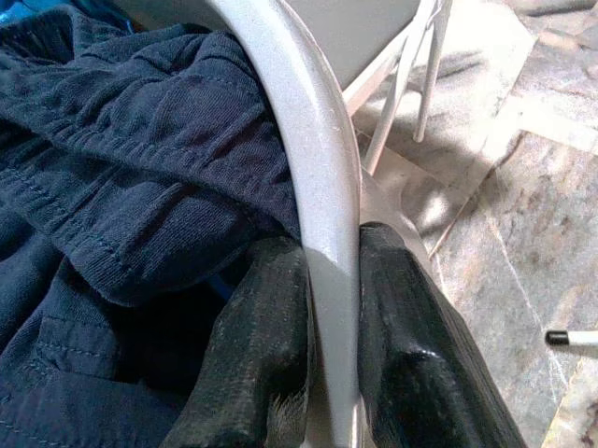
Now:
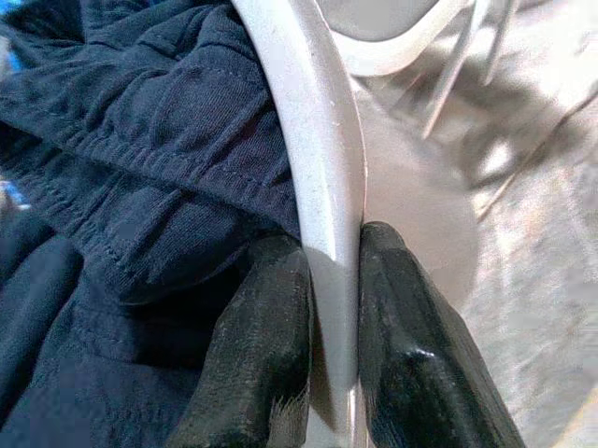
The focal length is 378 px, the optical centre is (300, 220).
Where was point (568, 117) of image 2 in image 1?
[493, 170]
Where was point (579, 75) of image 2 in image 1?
[498, 133]
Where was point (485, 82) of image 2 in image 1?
[417, 139]
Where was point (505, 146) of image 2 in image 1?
[439, 198]
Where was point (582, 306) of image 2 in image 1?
[525, 351]
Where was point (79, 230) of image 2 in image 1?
moved
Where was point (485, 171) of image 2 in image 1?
[424, 222]
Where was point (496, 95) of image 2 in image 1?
[428, 152]
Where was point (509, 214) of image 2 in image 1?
[450, 263]
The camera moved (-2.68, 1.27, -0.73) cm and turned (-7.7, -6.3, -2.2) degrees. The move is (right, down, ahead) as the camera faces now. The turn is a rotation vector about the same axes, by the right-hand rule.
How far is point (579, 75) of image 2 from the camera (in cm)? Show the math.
In image 1: (498, 133)
Lens distortion: small
With the camera's turn undone = (498, 133) rotated by (7.7, 6.3, 2.2) degrees = (569, 79)
Disparity in x = 569 - 579 = -10 px
Pixels from centre = 569 - 300 = 269 px
Depth = (focal length · move right - pixels from centre · move ahead) / disparity = (378 · (-2.68) - 269 · (-0.73)) / (-10) = (-1013.04 - (-196.37)) / (-10) = -816.67 / (-10) = 81.7 cm
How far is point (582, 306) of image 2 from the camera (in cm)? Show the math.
In image 1: (525, 351)
Lens distortion: small
With the camera's turn undone = (525, 351) rotated by (7.7, 6.3, 2.2) degrees = (570, 313)
Disparity in x = 570 - 582 = -12 px
Pixels from centre = 570 - 300 = 270 px
Depth = (focal length · move right - pixels from centre · move ahead) / disparity = (378 · (-2.68) - 270 · (-0.73)) / (-12) = (-1013.04 - (-197.1)) / (-12) = -815.94 / (-12) = 68.0 cm
